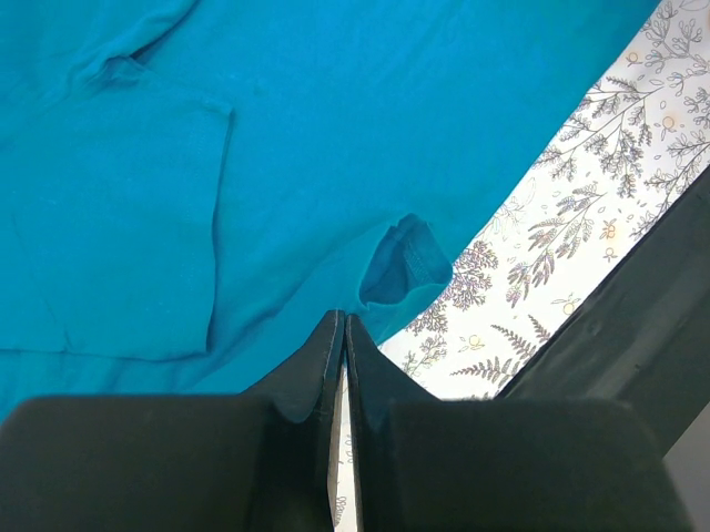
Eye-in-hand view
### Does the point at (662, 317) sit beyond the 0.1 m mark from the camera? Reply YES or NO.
YES

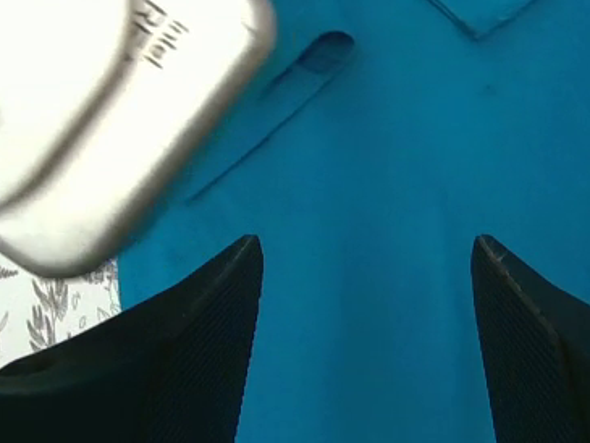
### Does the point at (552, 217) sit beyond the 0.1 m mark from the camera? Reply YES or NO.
YES

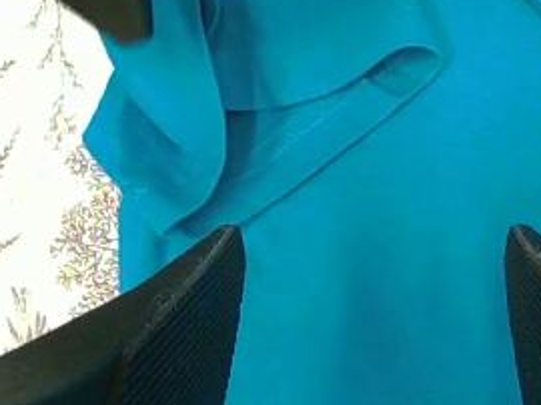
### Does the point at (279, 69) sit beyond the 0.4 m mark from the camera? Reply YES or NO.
NO

